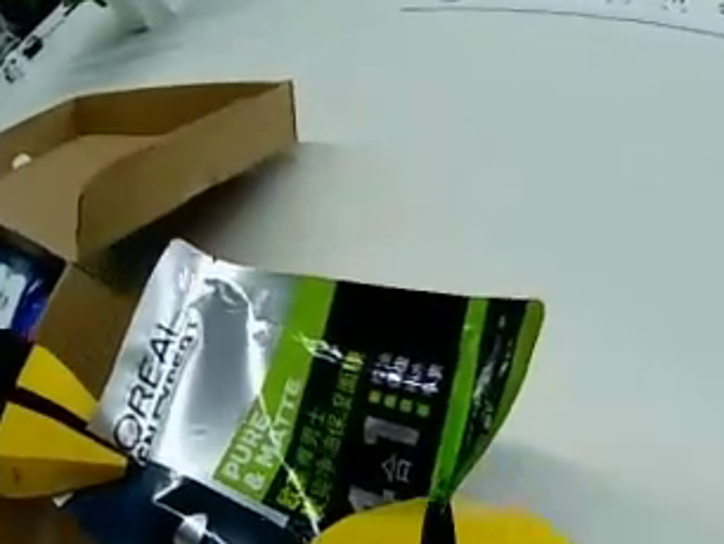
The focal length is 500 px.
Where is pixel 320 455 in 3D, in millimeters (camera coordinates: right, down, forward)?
(-13, 54, 140)

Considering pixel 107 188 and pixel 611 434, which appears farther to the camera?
pixel 107 188

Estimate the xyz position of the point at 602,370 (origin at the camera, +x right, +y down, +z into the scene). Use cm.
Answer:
(9.2, 3.8, 17.5)

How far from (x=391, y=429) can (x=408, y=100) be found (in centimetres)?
22.4

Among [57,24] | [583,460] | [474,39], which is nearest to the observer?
[583,460]

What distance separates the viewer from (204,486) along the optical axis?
14.4 cm

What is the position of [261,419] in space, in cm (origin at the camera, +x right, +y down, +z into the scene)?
(-3.3, 4.6, 15.2)

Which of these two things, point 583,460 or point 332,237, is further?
point 332,237

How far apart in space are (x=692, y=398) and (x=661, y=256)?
0.065 meters

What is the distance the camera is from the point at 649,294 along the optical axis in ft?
0.597

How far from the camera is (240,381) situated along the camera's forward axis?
161 mm

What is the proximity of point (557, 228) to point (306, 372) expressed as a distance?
133mm

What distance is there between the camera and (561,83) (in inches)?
10.30

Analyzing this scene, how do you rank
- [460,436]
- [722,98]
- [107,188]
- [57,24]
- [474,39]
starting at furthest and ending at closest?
[57,24], [474,39], [722,98], [107,188], [460,436]

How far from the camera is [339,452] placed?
0.138 meters

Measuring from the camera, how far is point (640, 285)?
0.186 m

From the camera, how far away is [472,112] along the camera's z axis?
273 millimetres

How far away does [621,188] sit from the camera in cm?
21.3

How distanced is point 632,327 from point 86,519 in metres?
0.218

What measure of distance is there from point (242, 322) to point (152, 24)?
61.5cm

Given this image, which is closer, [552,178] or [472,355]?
[472,355]

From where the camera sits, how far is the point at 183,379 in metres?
0.166

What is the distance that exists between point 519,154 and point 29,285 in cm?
31.6
